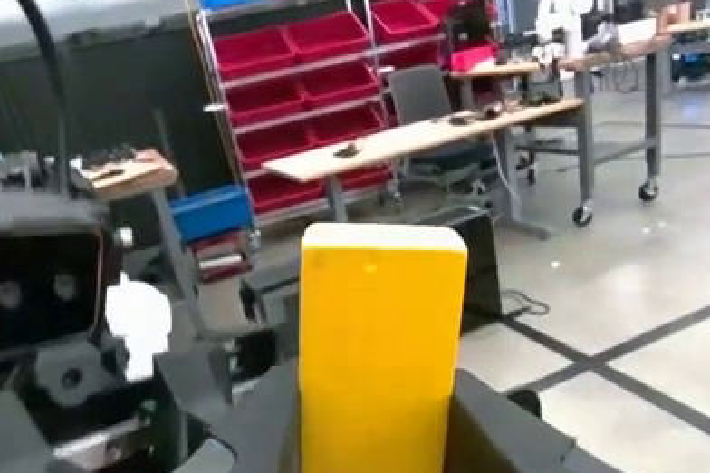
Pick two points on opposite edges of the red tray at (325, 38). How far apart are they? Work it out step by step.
Actual size: about 60.7 cm
Opposite edges: (289, 46), (365, 28)
Apparent size = sqrt((365 - 289)^2 + (46 - 28)^2) = 78 px
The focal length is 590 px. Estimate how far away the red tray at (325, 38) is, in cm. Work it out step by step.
Depth = focal length * actual size / apparent size = 590 * 60.7 / 78 = 459.1 cm
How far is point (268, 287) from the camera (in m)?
2.25
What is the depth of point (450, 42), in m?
4.37
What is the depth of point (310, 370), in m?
0.09
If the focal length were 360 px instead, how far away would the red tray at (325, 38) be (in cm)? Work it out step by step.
Depth = focal length * actual size / apparent size = 360 * 60.7 / 78 = 280.2 cm
